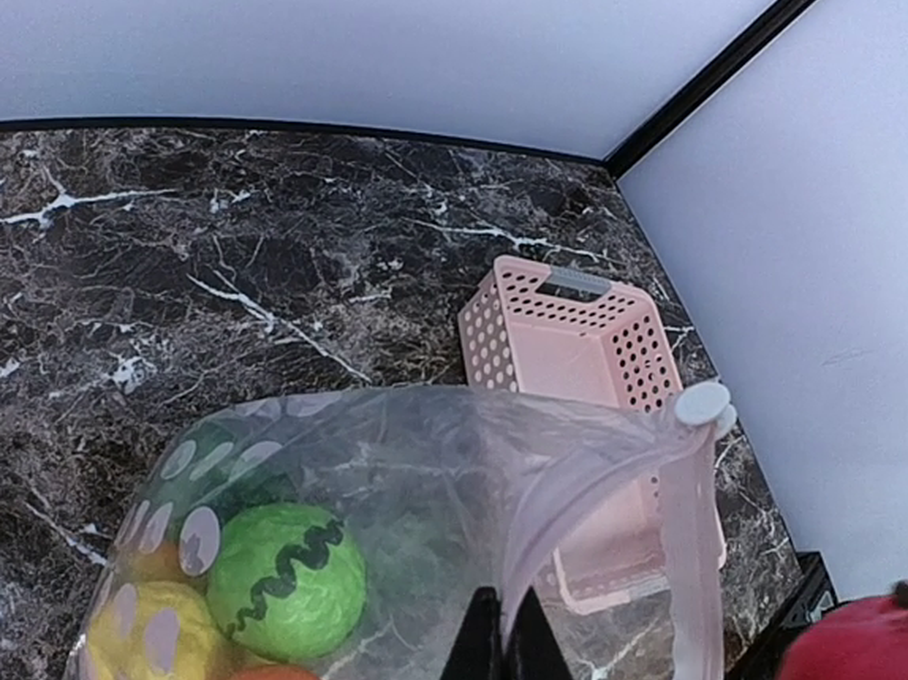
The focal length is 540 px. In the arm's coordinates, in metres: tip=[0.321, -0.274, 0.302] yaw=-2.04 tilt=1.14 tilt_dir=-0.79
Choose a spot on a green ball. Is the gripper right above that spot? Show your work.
Green ball: at (287, 584)
Where the gripper would land: (299, 624)
Gap right in the image ≈ -0.008 m
Gap up in the image ≈ 0.017 m
Image right, in the arm's axes = (cos(yaw), sin(yaw)) = (cos(-2.04), sin(-2.04)) = (-0.452, -0.892)
Image up, in the arm's axes = (-sin(yaw), cos(yaw)) = (0.892, -0.452)
Move = gap right × image right + gap up × image up = -0.008 × (-0.452, -0.892) + 0.017 × (0.892, -0.452) = (0.019, -0.001) m
Target = tip + move = (0.321, -0.274) + (0.019, -0.001) = (0.340, -0.275) m
Distance to move = √(0.019² + (-0.001)²) = 0.019 m
Lined up (within 0.02 m)? 0.019 < 0.02, so yes
